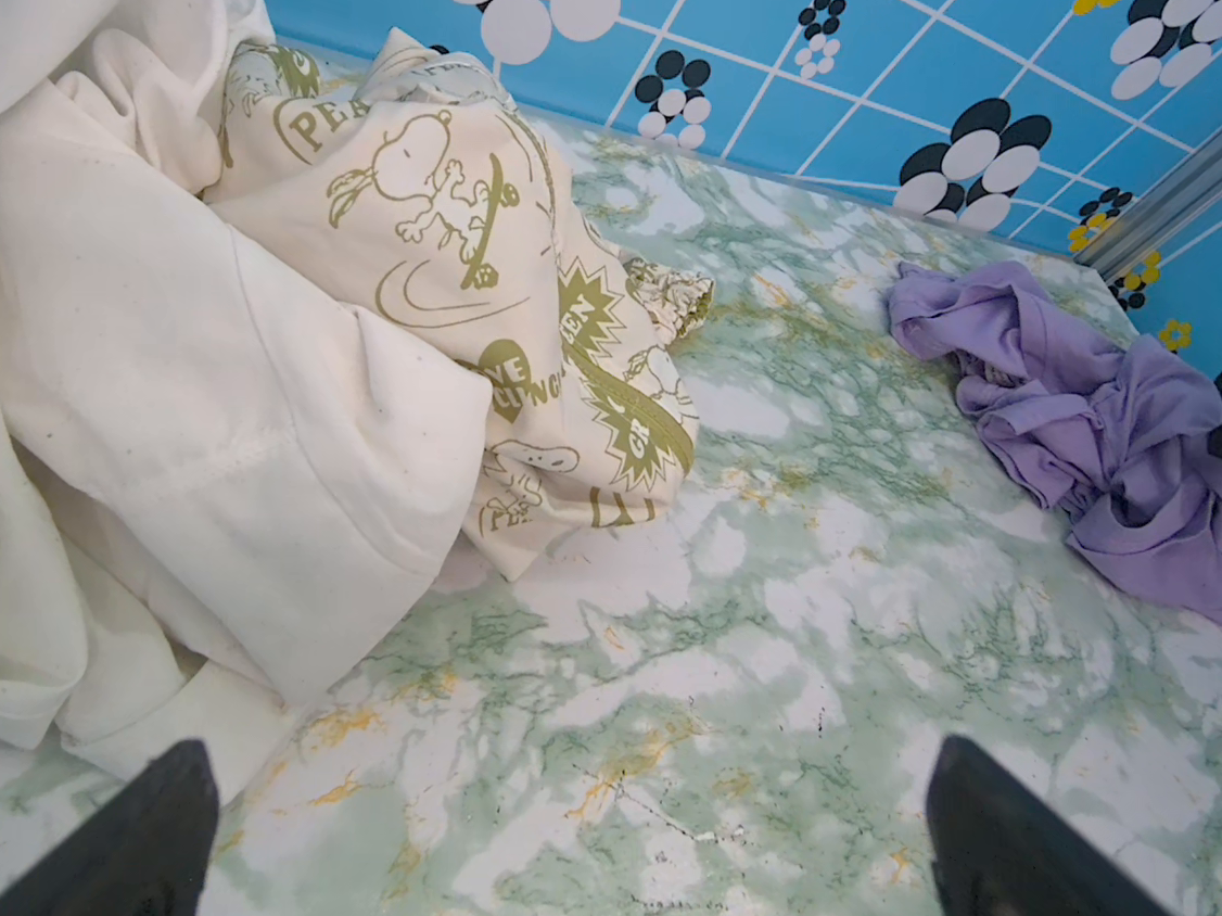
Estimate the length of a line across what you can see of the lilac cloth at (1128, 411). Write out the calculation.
Actual span ≈ 16.1 cm
Edges: (1032, 495), (1184, 363)
Apparent span = sqrt((1184 - 1032)^2 + (495 - 363)^2) = 201 px
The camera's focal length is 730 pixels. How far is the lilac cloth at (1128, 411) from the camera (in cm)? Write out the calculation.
Distance = focal length * actual span / apparent span = 730 * 16.1 / 201 = 58.5 cm
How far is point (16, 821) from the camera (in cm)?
24.3
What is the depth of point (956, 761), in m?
0.09
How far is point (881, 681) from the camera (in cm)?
40.1
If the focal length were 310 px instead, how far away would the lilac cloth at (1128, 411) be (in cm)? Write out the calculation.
Distance = focal length * actual span / apparent span = 310 * 16.1 / 201 = 24.8 cm
